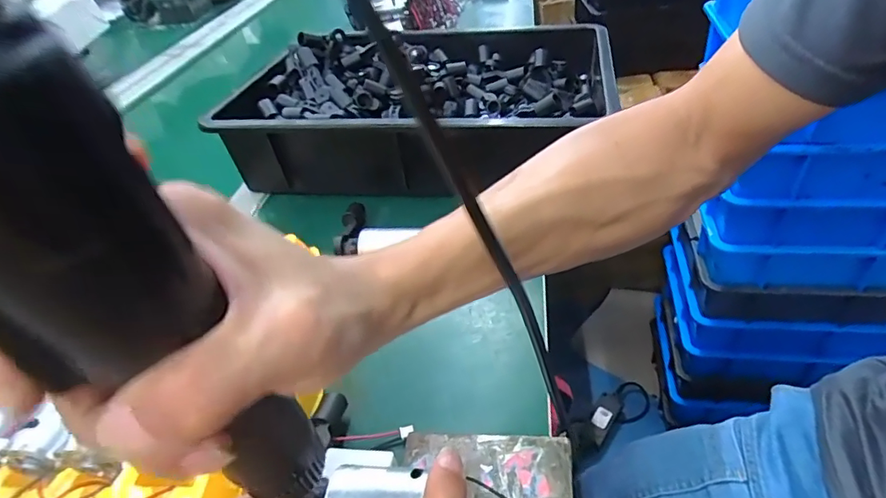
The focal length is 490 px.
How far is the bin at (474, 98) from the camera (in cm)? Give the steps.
Edges: (203, 117), (618, 109)
Actual span ≈ 48.2 cm
Span in pixels = √((618 − 203)² + (117 − 109)²) = 415 px
Depth = focal length × actual span ÷ span in pixels = 490 × 48.2 ÷ 415 = 56.9 cm
